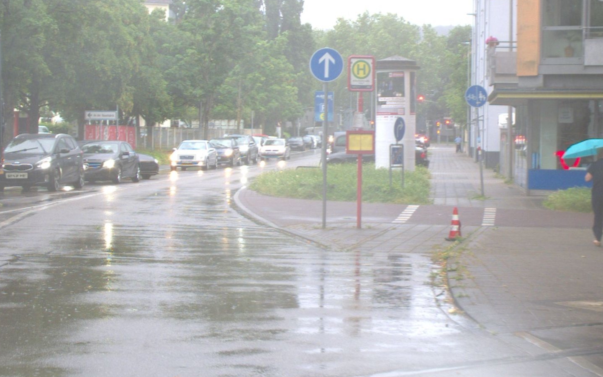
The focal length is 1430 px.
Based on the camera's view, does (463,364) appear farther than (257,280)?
No

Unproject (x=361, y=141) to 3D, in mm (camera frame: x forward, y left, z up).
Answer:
(25598, -1074, 834)

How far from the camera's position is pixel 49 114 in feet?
249

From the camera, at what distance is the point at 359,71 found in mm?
25022

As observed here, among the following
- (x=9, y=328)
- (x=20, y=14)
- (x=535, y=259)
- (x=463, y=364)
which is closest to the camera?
(x=463, y=364)

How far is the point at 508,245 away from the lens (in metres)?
22.9

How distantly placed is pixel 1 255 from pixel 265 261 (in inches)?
309

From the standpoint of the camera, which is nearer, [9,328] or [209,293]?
[9,328]

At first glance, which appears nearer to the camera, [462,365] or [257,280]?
[462,365]

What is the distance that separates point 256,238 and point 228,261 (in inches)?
25.2

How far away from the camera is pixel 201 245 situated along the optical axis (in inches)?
980

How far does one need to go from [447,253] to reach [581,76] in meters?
17.8

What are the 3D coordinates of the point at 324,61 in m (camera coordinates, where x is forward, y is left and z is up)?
(24.94, -0.39, 2.19)

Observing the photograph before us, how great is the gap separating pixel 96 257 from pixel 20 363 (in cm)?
5627

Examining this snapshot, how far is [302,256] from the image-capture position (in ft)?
82.5

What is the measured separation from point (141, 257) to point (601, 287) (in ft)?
169

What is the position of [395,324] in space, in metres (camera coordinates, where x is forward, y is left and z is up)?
(25.00, -1.63, -2.35)

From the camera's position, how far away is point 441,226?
26.5 meters

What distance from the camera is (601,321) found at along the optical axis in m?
13.0

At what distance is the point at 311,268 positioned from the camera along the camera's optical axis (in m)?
24.9

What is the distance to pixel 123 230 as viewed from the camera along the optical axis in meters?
65.9

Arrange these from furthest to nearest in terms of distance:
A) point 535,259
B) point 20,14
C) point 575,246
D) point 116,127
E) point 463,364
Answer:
point 116,127 → point 20,14 → point 575,246 → point 535,259 → point 463,364

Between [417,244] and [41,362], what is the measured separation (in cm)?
1280
